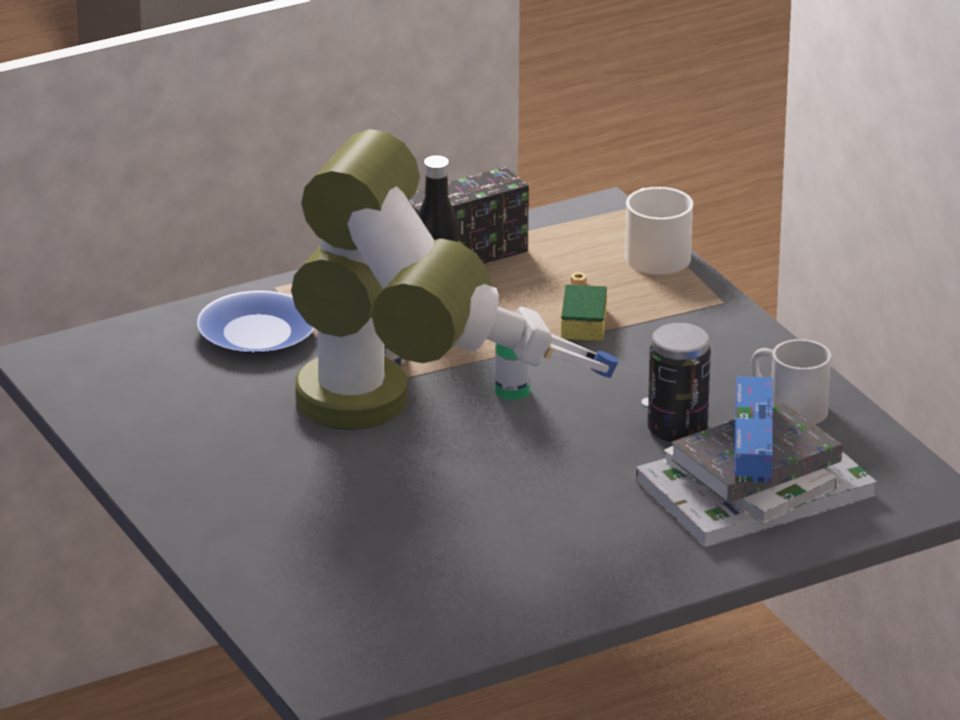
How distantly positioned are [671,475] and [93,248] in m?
1.082

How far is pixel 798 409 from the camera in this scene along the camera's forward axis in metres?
5.137

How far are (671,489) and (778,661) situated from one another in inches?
46.55

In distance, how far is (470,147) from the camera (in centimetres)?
593.6

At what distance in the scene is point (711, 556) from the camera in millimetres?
4893

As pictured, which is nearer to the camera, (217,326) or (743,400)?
(743,400)

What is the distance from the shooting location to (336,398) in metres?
5.136

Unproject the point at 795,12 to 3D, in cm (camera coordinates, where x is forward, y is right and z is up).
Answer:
(571.1, 44.5, 49.0)

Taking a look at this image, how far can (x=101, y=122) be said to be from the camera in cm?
560.4

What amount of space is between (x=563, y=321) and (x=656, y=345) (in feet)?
0.925

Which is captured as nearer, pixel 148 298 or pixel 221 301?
pixel 221 301

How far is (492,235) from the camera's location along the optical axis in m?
5.489

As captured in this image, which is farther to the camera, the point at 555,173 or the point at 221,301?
the point at 555,173

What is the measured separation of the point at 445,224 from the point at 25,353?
576 mm

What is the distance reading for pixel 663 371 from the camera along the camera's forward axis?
16.610 feet

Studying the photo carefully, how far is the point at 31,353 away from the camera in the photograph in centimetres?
530.0

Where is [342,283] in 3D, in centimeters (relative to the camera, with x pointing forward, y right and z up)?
(503.7, -17.1, 9.5)

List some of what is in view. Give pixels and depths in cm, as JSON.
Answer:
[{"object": "plate", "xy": [253, 321], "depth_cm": 536.5}, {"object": "sponge", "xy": [584, 312], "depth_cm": 532.2}]
